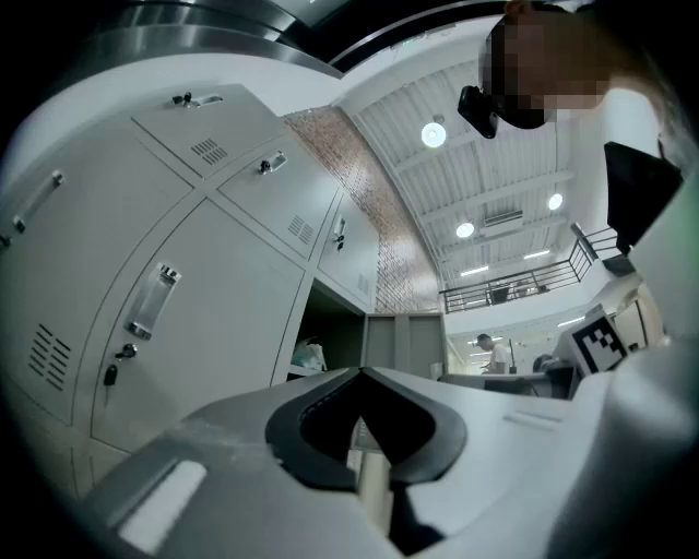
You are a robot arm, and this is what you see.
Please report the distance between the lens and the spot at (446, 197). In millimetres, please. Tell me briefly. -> From where the picture was taken, the spot at (446, 197) is about 3787 millimetres away.
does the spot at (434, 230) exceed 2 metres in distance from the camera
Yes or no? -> yes
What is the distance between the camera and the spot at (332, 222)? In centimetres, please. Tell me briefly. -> The z-distance from the camera to the spot at (332, 222) is 53.1 centimetres.
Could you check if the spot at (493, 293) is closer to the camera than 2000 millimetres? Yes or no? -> no
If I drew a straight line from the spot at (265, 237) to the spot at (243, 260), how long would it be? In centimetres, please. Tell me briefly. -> The estimated distance from the spot at (243, 260) to the spot at (265, 237) is 7.6 centimetres.
